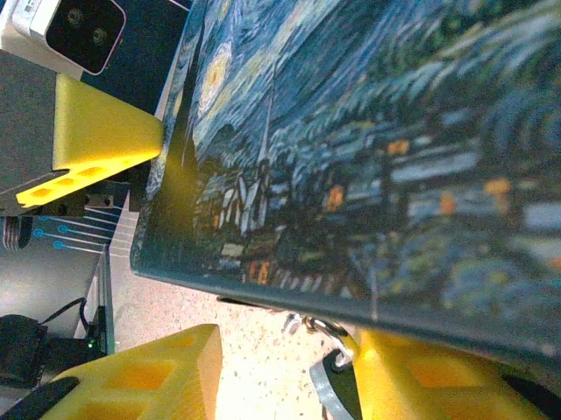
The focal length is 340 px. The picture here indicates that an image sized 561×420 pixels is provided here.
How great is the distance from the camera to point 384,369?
0.067 meters

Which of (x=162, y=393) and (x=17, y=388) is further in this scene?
(x=17, y=388)

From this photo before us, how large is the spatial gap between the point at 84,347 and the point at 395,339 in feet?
1.679

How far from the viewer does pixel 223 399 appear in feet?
0.640

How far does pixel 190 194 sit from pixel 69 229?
2.448ft

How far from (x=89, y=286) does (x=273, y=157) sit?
2.775ft

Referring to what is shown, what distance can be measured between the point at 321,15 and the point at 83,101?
0.101 meters

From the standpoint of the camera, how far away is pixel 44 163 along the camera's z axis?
12.1 cm

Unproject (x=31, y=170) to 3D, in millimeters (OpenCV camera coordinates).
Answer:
(-89, -15, 121)

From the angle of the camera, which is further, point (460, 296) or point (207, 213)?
point (207, 213)

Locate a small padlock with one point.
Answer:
[331,385]

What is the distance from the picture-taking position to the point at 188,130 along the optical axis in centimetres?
11.2

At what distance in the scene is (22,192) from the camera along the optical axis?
12.7 centimetres

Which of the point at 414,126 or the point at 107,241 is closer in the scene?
the point at 414,126

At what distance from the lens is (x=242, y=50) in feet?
0.291

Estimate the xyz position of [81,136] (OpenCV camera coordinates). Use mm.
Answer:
(-72, -28, 123)

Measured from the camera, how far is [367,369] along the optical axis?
0.078m

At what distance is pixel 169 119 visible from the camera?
0.142m

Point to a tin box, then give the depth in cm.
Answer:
[369, 149], 4.2 cm
